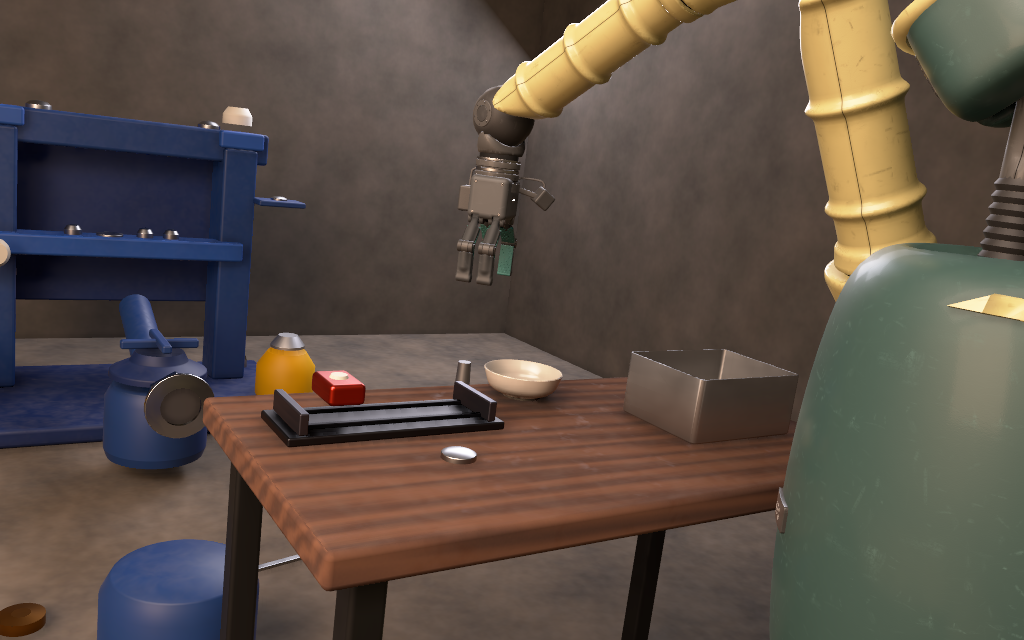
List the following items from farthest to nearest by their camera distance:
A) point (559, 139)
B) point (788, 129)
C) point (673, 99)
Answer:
point (559, 139)
point (673, 99)
point (788, 129)

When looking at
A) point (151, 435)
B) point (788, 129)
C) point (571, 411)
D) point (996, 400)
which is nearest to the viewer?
point (996, 400)

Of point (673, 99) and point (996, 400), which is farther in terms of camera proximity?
point (673, 99)

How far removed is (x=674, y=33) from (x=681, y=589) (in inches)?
117.27

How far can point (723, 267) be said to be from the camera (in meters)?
4.11

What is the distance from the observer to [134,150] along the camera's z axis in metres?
3.35

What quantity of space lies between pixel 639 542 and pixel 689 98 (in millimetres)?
2861

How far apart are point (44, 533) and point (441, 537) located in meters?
1.83

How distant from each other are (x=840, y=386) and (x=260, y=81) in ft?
14.25

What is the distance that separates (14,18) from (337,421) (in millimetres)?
3629

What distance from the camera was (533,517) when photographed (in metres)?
1.12

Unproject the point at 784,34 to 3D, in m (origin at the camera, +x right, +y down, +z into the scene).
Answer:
(1.220, -1.279, 3.801)

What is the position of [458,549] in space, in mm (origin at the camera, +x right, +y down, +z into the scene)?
(-66, 283, 1046)

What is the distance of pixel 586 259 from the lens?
5008 millimetres

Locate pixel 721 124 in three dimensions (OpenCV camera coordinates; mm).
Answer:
(1016, -948, 4117)

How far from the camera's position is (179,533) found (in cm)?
245.6

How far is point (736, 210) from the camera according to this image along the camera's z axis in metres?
4.04

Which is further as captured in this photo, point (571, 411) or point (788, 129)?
point (788, 129)

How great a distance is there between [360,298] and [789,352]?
2568 mm

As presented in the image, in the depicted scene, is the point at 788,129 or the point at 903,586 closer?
the point at 903,586

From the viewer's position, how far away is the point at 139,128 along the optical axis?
3.35 meters

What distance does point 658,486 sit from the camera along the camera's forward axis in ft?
4.21

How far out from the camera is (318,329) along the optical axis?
16.567 feet
